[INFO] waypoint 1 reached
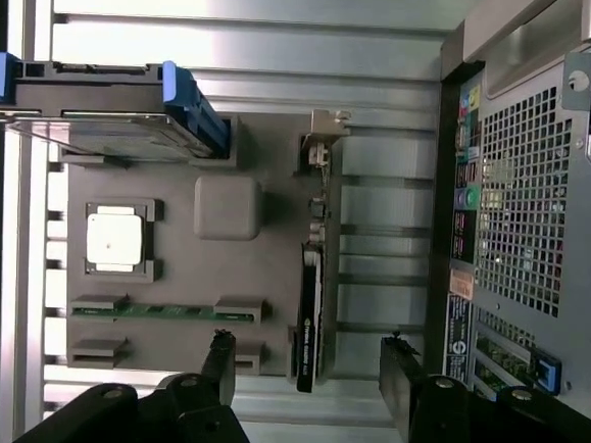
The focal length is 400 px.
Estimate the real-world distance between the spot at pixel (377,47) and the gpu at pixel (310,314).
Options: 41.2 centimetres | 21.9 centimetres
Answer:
21.9 centimetres
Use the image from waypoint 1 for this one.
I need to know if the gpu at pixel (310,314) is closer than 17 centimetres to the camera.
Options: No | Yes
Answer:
No
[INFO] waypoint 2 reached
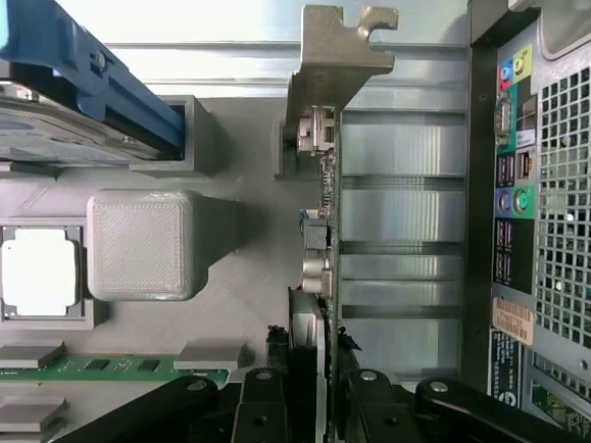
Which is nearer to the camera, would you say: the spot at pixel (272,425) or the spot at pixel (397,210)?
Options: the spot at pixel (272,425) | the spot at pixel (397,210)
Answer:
the spot at pixel (272,425)
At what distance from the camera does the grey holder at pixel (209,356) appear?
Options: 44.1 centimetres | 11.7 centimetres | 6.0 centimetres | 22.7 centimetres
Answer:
22.7 centimetres
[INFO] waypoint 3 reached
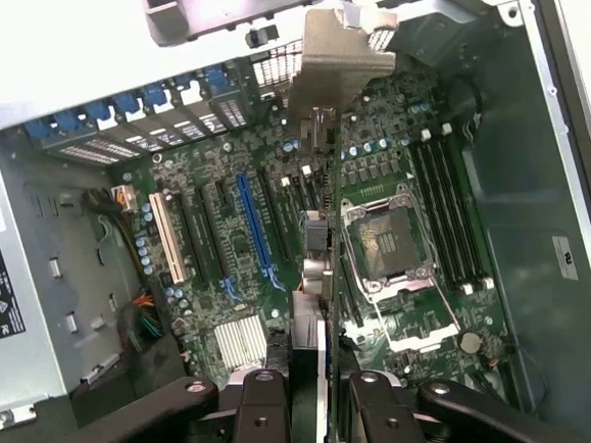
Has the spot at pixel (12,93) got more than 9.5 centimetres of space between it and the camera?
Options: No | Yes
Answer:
Yes
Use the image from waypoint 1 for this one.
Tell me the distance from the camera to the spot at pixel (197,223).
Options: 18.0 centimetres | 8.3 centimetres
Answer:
18.0 centimetres
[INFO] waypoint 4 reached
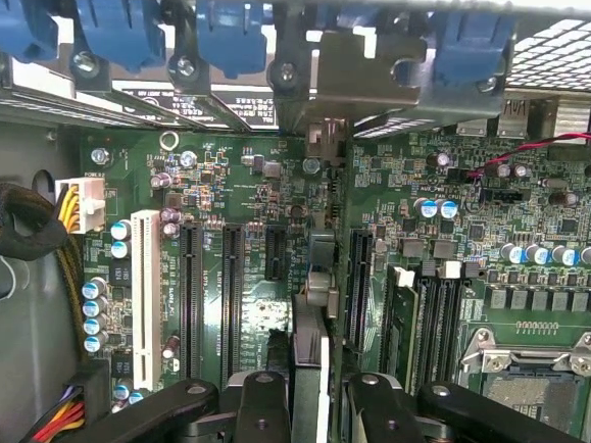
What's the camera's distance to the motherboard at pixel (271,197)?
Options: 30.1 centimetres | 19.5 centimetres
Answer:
19.5 centimetres
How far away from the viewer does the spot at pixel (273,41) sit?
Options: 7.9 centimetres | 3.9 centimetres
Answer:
7.9 centimetres
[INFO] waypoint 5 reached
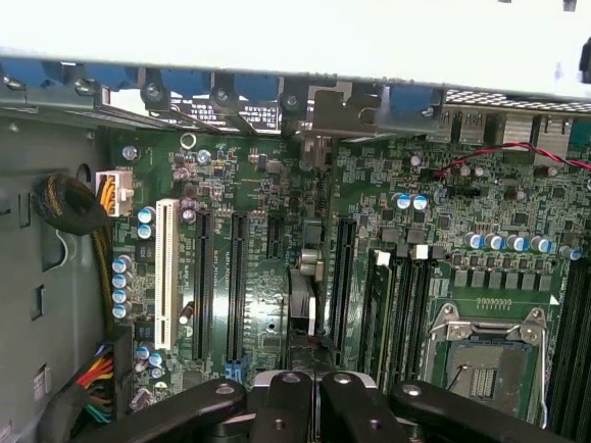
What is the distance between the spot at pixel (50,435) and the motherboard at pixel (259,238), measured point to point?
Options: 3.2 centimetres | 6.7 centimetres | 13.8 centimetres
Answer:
13.8 centimetres
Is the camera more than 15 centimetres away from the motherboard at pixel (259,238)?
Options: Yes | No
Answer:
Yes
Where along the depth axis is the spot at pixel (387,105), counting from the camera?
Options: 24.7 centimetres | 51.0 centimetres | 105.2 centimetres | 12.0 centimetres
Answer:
12.0 centimetres
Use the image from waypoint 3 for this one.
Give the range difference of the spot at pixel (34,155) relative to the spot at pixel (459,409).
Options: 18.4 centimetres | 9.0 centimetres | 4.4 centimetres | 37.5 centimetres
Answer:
18.4 centimetres
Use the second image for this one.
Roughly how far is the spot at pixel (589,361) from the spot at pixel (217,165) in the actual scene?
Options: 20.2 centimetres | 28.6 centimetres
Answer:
20.2 centimetres
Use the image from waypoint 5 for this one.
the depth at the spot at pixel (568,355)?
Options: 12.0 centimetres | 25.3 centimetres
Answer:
25.3 centimetres
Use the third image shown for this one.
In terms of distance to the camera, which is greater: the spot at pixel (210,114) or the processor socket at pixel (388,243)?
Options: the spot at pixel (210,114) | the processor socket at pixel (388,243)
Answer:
the processor socket at pixel (388,243)
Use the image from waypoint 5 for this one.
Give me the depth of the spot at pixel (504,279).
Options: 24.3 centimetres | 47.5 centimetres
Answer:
24.3 centimetres
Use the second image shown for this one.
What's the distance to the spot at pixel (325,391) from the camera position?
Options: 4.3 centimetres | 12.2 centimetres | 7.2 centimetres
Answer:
12.2 centimetres
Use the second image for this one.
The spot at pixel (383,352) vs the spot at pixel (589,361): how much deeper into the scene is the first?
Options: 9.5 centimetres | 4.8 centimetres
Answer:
9.5 centimetres
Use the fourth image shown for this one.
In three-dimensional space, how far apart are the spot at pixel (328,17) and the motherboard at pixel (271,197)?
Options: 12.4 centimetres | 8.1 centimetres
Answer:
12.4 centimetres
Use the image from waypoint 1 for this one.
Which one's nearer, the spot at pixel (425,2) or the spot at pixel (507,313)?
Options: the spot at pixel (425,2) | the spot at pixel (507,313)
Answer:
the spot at pixel (507,313)
